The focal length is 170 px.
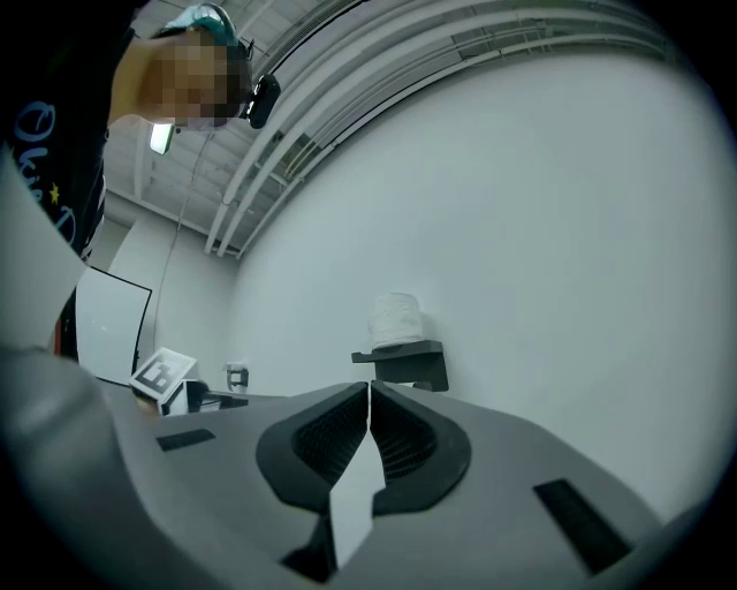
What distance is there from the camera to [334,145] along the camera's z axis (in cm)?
99.9

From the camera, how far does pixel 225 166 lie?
120.9cm

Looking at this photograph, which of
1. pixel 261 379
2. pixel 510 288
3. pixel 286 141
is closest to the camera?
pixel 510 288

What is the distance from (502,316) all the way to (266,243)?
5.396ft

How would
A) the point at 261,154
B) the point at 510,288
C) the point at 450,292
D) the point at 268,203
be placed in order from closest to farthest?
the point at 510,288 → the point at 450,292 → the point at 261,154 → the point at 268,203

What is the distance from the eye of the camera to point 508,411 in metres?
0.218

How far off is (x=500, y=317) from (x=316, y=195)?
3.791ft

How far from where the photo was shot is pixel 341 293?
1.844 ft

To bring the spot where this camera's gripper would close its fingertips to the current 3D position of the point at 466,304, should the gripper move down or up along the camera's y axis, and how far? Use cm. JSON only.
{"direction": "up", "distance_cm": 2.9}

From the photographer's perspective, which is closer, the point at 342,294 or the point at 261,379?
the point at 342,294

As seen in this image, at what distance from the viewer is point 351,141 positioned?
1039 mm

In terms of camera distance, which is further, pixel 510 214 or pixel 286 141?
pixel 286 141

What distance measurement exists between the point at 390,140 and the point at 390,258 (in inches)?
28.54

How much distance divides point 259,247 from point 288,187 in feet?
2.099

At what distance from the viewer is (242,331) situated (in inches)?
44.10

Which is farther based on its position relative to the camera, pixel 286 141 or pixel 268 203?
pixel 268 203

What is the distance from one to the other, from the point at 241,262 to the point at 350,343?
2.248 meters

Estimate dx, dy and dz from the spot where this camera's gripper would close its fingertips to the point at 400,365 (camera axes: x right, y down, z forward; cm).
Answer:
(7.6, 10.9, 25.9)

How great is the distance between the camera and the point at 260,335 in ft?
2.858

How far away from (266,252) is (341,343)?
46.05 inches

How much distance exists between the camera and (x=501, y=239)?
314 millimetres

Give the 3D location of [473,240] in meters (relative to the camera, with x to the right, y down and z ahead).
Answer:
(0.239, -0.120, 0.353)

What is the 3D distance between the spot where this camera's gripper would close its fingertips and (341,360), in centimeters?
40.3

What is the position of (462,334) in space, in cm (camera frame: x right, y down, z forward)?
(18.5, 8.3, 31.5)

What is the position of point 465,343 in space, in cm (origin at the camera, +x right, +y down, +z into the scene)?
(18.8, 9.9, 30.5)

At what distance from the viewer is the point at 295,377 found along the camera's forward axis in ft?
1.908

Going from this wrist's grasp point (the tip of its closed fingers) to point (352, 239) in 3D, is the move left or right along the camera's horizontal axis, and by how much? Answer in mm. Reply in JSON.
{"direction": "left", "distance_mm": 51}
